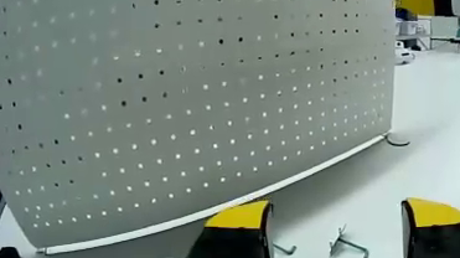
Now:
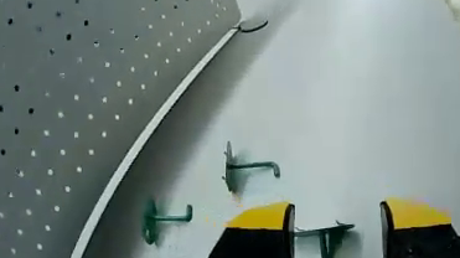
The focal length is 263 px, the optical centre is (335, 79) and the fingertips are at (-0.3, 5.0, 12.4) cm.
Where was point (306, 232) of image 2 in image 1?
out of view
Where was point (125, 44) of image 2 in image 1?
[300, 118]
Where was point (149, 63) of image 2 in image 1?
[310, 139]
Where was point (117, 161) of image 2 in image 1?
[250, 190]
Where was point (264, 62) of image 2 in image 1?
[395, 173]
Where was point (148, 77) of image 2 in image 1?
[305, 148]
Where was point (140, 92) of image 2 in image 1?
[295, 155]
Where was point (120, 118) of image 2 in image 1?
[272, 165]
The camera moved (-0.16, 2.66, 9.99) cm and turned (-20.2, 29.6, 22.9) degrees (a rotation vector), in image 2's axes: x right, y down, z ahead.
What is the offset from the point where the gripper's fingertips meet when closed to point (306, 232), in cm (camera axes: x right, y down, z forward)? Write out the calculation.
Same point in image 1: out of view, so can't triangulate
Depth by eye: about 14.3 cm
Right of the camera: about -1.8 cm
Down from the camera: about 9.5 cm
From the fingertips = (right, down, depth) - fingertips = (-1.8, 9.5, 14.3) - (-0.3, 5.0, 12.4) = (-1.5, 4.5, 1.9) cm
Between the fingers? no
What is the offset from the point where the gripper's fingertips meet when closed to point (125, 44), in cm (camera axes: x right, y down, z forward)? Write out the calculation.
Same point in image 1: (300, 118)
Lens distortion: too large to triangulate
Depth by eye: about 22.1 cm
Right of the camera: about -23.2 cm
Down from the camera: about -3.9 cm
From the fingertips = (right, down, depth) - fingertips = (-23.2, -3.9, 22.1) - (-0.3, 5.0, 12.4) = (-22.9, -8.9, 9.7) cm
Between the fingers? no
